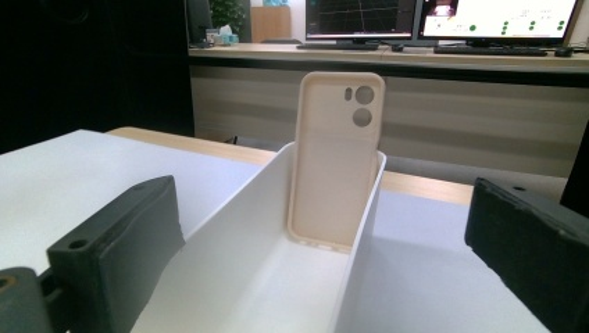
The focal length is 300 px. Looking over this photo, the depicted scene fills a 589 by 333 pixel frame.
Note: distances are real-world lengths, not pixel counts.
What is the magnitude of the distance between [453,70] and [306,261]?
0.926 metres

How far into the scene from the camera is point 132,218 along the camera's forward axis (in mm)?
69

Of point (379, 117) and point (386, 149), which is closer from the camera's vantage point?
point (379, 117)

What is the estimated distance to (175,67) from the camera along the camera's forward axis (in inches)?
54.28

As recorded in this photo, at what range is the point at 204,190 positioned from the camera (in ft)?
1.352

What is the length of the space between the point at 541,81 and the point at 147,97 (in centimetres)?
160.6

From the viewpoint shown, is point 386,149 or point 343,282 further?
point 386,149

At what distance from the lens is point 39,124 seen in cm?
129.4

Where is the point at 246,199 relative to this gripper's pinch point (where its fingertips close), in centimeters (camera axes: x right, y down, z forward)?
(-4.5, 1.9, 12.1)

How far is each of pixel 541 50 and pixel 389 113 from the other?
0.658 meters

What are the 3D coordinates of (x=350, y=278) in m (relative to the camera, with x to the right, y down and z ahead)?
(0.029, 0.058, 0.155)

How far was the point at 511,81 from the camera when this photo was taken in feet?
2.977

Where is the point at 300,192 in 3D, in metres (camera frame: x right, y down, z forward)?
(0.007, 0.027, 0.311)

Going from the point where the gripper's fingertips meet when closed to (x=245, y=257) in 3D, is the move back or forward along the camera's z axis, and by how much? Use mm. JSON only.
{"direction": "forward", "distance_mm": 131}

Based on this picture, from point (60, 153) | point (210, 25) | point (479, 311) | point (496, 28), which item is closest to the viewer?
point (479, 311)

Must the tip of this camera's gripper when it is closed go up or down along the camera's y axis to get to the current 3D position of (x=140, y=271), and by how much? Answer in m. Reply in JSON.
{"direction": "down", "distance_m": 0.019}

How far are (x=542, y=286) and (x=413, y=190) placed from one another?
0.389m

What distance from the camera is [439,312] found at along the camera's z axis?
243 millimetres

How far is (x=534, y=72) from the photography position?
0.879 m

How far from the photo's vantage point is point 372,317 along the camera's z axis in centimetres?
24.1

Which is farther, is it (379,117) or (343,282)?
(379,117)

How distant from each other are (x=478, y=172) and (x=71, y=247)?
171.6 centimetres

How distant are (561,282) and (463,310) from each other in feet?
0.721

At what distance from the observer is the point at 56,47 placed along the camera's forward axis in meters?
1.300

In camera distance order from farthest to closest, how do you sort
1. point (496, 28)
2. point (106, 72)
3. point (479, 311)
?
point (106, 72)
point (496, 28)
point (479, 311)

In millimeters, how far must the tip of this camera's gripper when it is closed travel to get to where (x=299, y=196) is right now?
200

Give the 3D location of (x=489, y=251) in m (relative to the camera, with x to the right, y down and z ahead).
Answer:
(0.054, 0.024, 0.083)
